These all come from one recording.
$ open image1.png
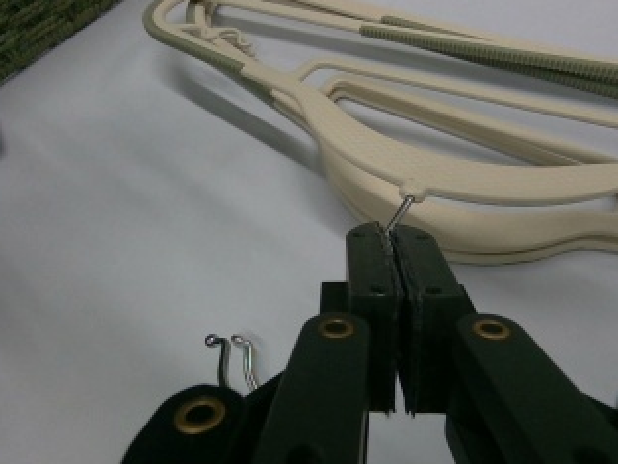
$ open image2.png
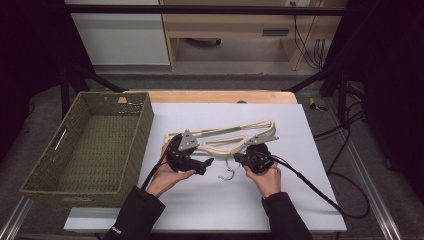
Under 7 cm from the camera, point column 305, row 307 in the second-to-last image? no
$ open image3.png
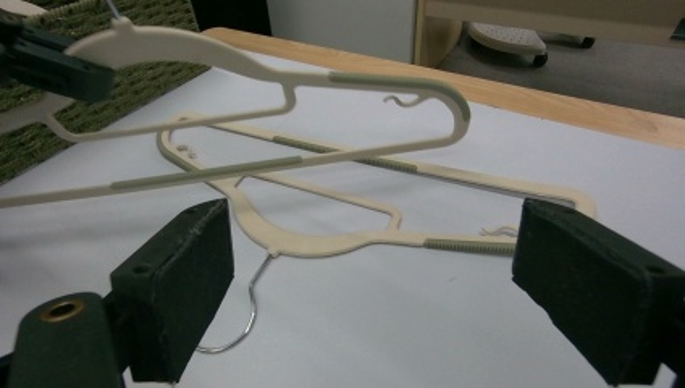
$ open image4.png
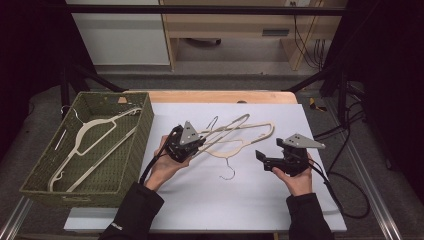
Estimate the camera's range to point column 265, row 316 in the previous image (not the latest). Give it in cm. 22.6 cm
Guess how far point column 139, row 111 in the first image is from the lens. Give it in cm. 26.1 cm
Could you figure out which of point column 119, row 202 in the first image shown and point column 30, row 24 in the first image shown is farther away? point column 30, row 24 in the first image shown
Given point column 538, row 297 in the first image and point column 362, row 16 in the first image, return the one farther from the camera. point column 362, row 16 in the first image
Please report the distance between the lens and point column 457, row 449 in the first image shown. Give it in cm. 7.0 cm
